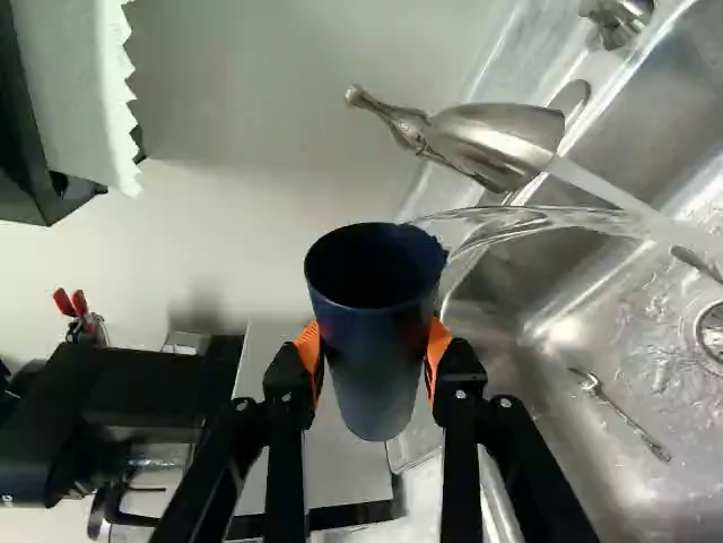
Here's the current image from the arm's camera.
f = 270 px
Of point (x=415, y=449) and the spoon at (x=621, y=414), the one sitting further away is point (x=415, y=449).
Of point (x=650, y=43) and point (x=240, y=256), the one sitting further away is point (x=240, y=256).
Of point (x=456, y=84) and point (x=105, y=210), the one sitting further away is point (x=105, y=210).
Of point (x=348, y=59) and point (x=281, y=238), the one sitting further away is point (x=281, y=238).
